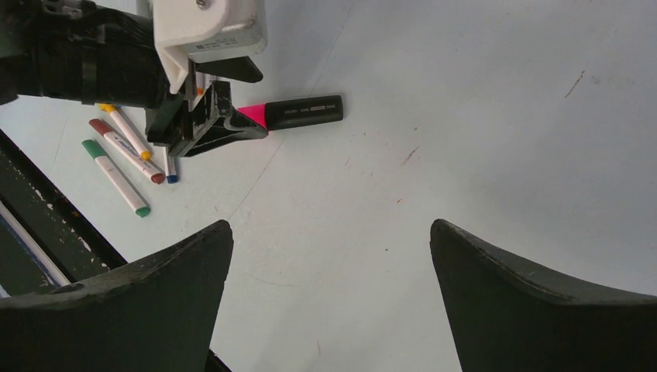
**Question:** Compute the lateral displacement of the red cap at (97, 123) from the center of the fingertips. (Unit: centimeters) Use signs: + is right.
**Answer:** -27.0

